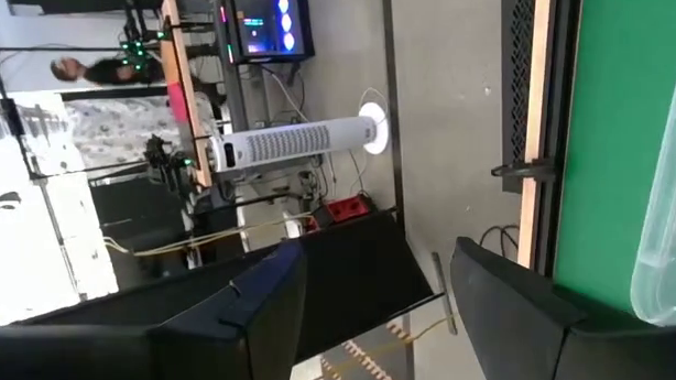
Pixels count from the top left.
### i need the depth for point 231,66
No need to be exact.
around 2.5 meters

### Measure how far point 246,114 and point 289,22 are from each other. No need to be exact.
around 0.7 meters

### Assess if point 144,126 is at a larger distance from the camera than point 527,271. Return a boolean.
true

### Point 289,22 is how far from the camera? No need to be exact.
around 2.4 meters

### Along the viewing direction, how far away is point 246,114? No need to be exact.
around 2.7 meters

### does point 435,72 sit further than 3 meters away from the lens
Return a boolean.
false

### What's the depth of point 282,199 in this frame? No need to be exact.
around 3.3 meters

